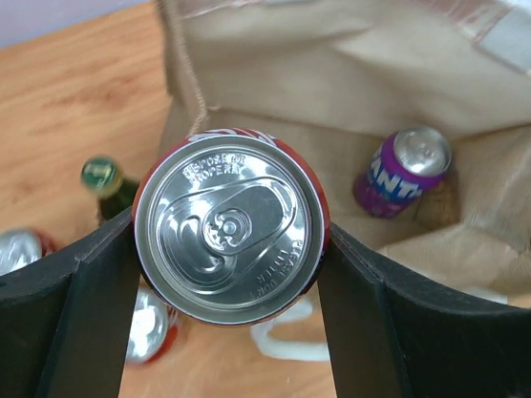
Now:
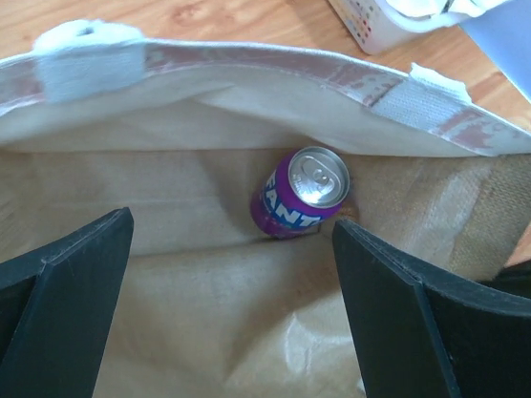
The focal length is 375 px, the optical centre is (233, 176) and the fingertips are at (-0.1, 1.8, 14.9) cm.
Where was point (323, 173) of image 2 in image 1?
[427, 148]
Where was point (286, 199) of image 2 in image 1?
[389, 166]
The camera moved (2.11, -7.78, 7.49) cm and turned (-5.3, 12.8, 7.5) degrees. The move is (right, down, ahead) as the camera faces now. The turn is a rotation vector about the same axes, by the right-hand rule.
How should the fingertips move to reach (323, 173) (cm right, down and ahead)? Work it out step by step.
Same point in image 1: (427, 148)
Lens distortion: small
With the camera's turn undone = (427, 148) rotated by (5.3, -12.8, -7.5) degrees = (325, 98)
Disparity in y = 98 - 173 = -75 px
Pixels from centre = 98 - 176 = -78 px
Depth = (focal length * move down - pixels from centre * move ahead) / disparity = (375 * (-7.78) - (-78) * 7.49) / (-75) = (-2917.5 - (-584.22)) / (-75) = -2333.28 / (-75) = 31.1 cm
Right of the camera = (x - centre x) * depth / focal length = (323 - 233) * 31.1 / 375 = 7.5 cm
Down from the camera = (y - centre y) * depth / focal length = (173 - 176) * 31.1 / 375 = -0.2 cm
Offset = (right, down, depth) - fingertips = (7.5, -0.2, 31.1) - (-0.1, 1.8, 14.9) = (7.6, -2.0, 16.2) cm
Would the fingertips close on that exact spot? no
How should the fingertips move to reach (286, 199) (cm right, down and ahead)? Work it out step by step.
Same point in image 1: (389, 166)
Lens distortion: small
With the camera's turn undone = (389, 166) rotated by (5.3, -12.8, -7.5) degrees = (294, 119)
Disparity in y = 119 - 199 = -80 px
Pixels from centre = 119 - 176 = -57 px
Depth = (focal length * move down - pixels from centre * move ahead) / disparity = (375 * (-7.78) - (-57) * 7.49) / (-80) = (-2917.5 - (-426.93)) / (-80) = -2490.57 / (-80) = 31.1 cm
Right of the camera = (x - centre x) * depth / focal length = (286 - 233) * 31.1 / 375 = 4.4 cm
Down from the camera = (y - centre y) * depth / focal length = (199 - 176) * 31.1 / 375 = 1.9 cm
Offset = (right, down, depth) - fingertips = (4.4, 1.9, 31.1) - (-0.1, 1.8, 14.9) = (4.5, 0.1, 16.2) cm
Would the fingertips close on that exact spot? no
